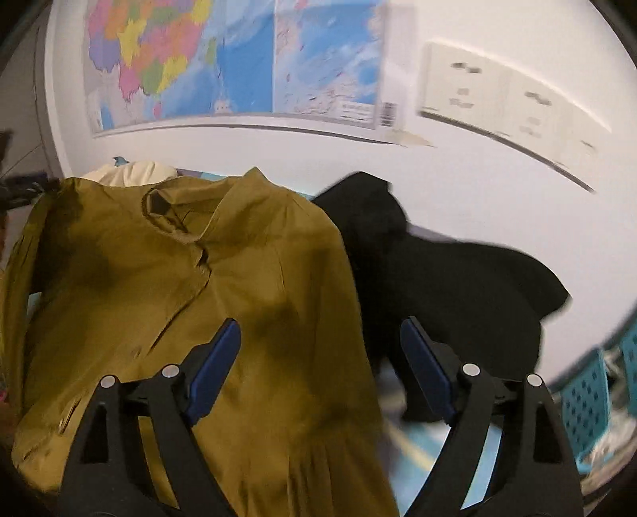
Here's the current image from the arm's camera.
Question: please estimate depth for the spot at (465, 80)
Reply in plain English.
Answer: It's roughly 0.142m from the lens.

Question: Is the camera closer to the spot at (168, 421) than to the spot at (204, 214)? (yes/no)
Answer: yes

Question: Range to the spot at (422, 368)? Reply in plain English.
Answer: Maybe 0.084m.

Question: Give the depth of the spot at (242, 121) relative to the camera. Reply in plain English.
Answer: Maybe 0.302m.

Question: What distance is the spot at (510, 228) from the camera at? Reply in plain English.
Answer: 0.220m, roughly.

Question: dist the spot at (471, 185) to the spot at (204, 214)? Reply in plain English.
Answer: My estimate is 0.295m.

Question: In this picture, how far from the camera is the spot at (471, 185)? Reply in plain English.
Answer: Roughly 0.217m from the viewpoint.

